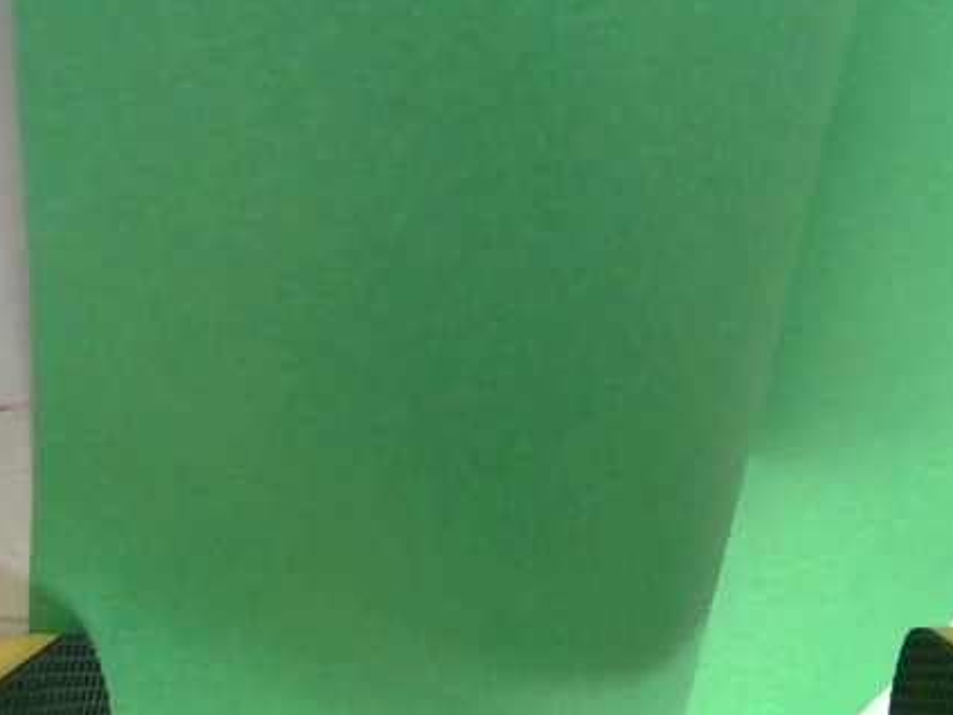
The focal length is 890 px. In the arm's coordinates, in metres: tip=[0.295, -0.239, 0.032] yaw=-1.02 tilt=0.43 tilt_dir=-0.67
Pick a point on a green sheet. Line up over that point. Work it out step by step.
Green sheet: pixel (434, 113)
Spot straight below the gripper: (445, 607)
Error right in the picture ≈ 0.000 m
Error up in the picture ≈ 0.057 m
Picture right, in the arm's axes = (cos(yaw), sin(yaw)) = (cos(-1.02), sin(-1.02)) = (0.523, -0.852)
Picture up, in the arm's axes = (-sin(yaw), cos(yaw)) = (0.852, 0.523)
Move = error right · picture right + error up · picture up = 0.000 · (0.523, -0.852) + 0.057 · (0.852, 0.523) = (0.049, 0.030) m
Goal = tip + move = (0.295, -0.239) + (0.049, 0.030) = (0.344, -0.209) m
Length of the move = √(0.049² + 0.030²) = 0.057 m
Already lined up (within 0.02 m)? 0.057 ≥ 0.02, so no
